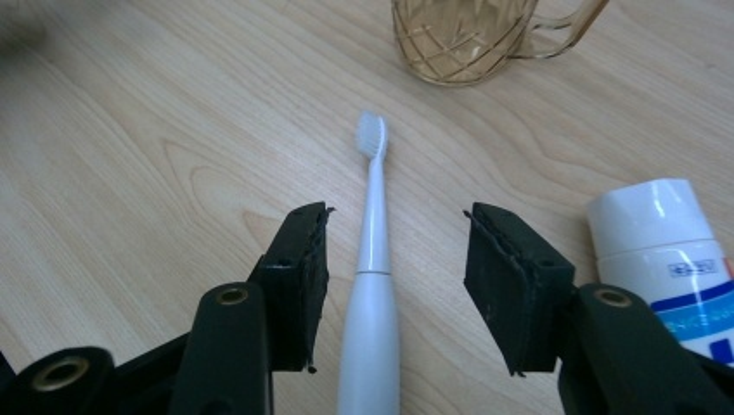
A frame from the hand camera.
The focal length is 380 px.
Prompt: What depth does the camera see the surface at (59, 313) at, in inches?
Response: Close to 7.4 in.

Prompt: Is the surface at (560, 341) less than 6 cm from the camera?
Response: Nope.

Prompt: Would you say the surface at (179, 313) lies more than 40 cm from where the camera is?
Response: Nope.

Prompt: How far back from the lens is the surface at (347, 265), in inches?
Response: Approximately 7.2 in.

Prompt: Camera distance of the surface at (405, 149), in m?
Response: Roughly 0.201 m.

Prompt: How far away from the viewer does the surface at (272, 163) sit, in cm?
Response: The surface at (272, 163) sits about 20.6 cm away.

